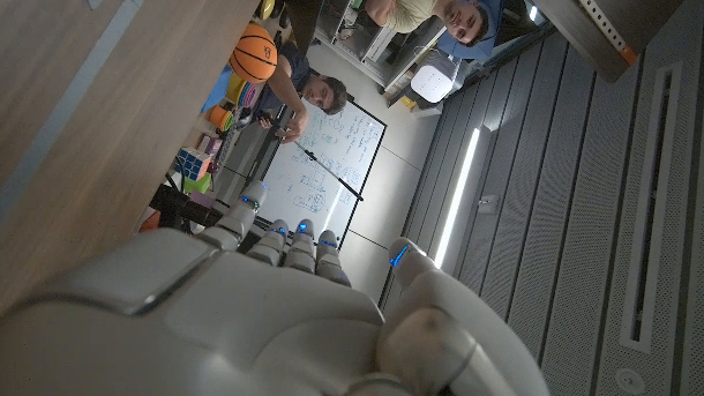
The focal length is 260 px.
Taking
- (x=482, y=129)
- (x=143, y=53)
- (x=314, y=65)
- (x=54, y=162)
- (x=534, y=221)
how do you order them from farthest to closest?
(x=314, y=65) > (x=482, y=129) > (x=534, y=221) > (x=143, y=53) > (x=54, y=162)

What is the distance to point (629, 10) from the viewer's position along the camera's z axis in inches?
50.11

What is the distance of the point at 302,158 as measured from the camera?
2.076m

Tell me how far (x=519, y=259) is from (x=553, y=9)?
3.840ft

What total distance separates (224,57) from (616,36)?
183.5 centimetres

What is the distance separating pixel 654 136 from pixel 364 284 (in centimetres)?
210.7

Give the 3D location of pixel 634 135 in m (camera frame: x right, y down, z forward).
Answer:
(1.376, -0.279, 1.265)

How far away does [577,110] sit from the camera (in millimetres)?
1582

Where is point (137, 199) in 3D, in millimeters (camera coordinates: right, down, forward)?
(-327, 2, 388)

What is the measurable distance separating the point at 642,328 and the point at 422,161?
2079 mm

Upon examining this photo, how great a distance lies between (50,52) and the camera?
178mm

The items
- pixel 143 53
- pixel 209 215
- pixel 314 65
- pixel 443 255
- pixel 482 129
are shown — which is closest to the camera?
pixel 143 53

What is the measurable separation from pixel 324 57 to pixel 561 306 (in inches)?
96.46

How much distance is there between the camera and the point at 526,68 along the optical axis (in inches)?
83.05

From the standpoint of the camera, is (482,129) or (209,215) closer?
(209,215)

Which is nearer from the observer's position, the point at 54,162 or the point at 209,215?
the point at 54,162

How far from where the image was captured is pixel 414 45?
2120mm

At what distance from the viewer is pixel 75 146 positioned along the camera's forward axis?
9.14 inches

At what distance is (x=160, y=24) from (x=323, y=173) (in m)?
1.863

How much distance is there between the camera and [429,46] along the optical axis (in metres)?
1.985

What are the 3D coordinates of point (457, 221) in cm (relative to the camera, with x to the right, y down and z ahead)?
(80.8, 16.5, 195.5)

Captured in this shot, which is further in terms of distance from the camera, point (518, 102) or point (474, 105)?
point (474, 105)

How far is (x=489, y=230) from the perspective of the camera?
1759 mm
